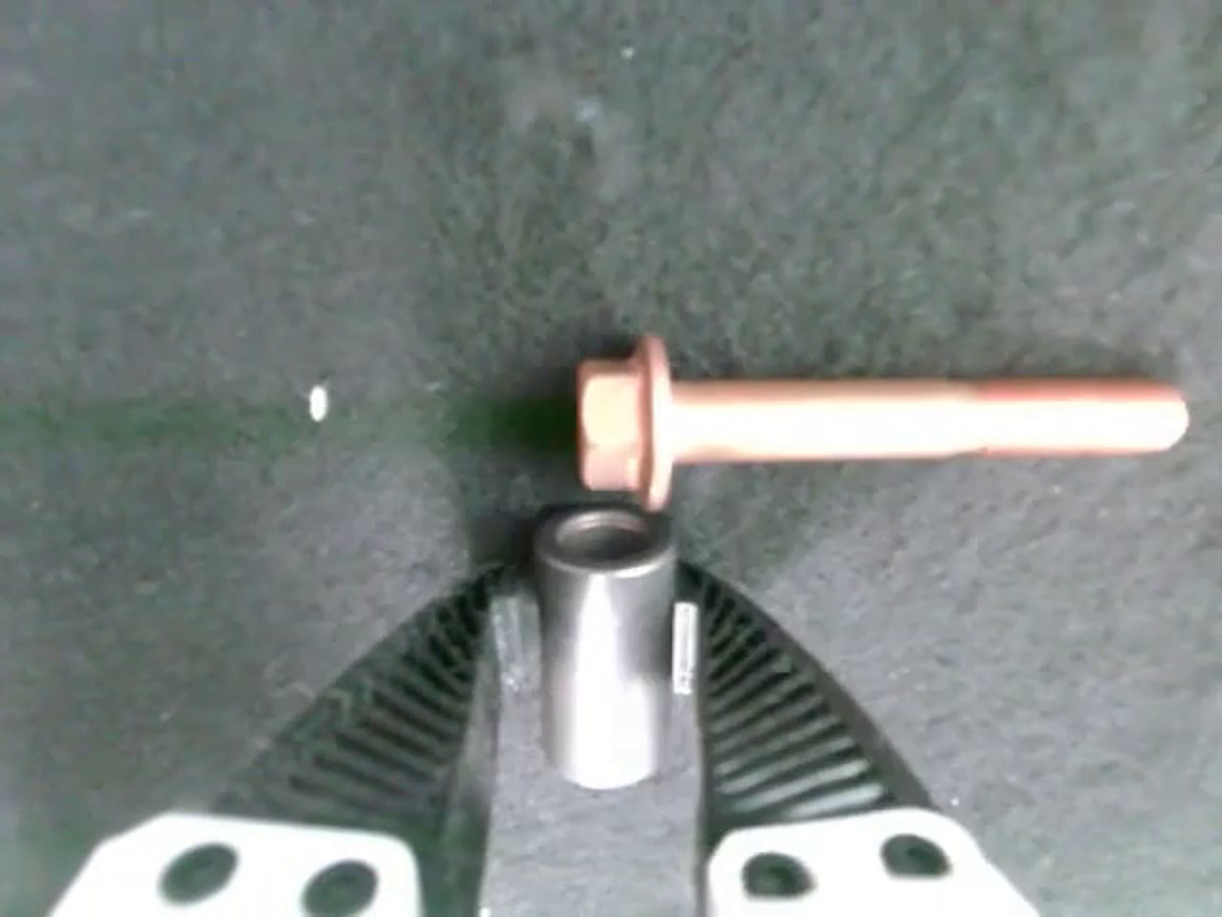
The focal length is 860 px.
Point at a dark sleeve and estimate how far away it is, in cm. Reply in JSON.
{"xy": [606, 669], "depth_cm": 12.1}
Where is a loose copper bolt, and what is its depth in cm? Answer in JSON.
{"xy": [879, 419], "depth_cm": 12.5}
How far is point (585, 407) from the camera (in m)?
0.12
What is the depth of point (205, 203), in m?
0.12
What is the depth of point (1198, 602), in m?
0.16
